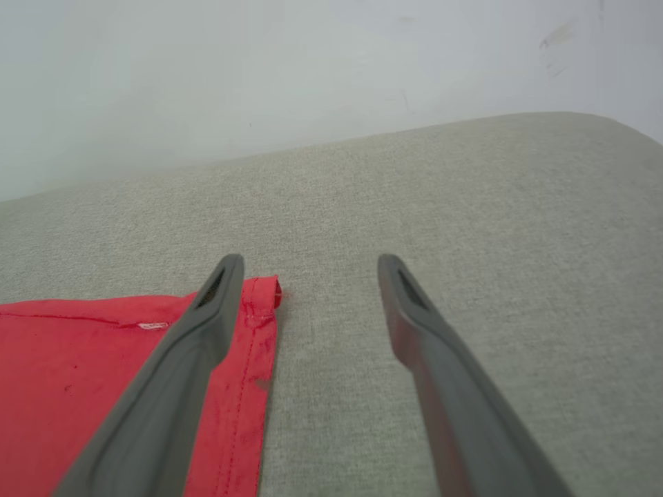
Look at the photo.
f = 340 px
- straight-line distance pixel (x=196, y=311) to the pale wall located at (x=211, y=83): 48 centimetres.
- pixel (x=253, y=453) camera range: 14 centimetres.
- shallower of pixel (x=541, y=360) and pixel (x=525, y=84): Pixel (x=541, y=360).
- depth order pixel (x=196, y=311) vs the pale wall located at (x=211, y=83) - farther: The pale wall located at (x=211, y=83).
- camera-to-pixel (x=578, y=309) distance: 18 centimetres.
